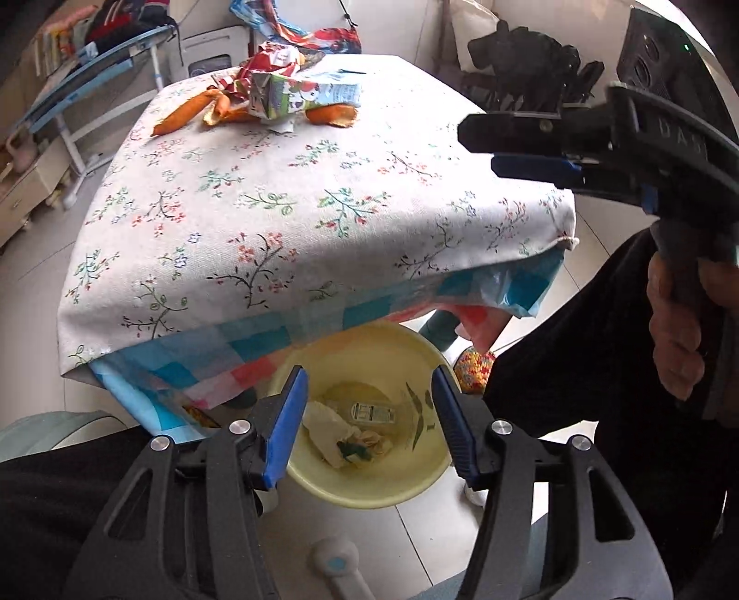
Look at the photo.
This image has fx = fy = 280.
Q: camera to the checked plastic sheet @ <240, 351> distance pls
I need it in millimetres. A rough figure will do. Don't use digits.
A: two hundred fifty millimetres
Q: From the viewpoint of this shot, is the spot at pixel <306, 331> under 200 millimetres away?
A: no
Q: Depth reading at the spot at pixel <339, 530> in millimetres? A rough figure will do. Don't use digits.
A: three hundred ninety-four millimetres
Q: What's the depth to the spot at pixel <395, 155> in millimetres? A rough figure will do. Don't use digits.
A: two hundred twenty-two millimetres
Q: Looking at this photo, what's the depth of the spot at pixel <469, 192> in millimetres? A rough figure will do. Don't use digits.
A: two hundred three millimetres
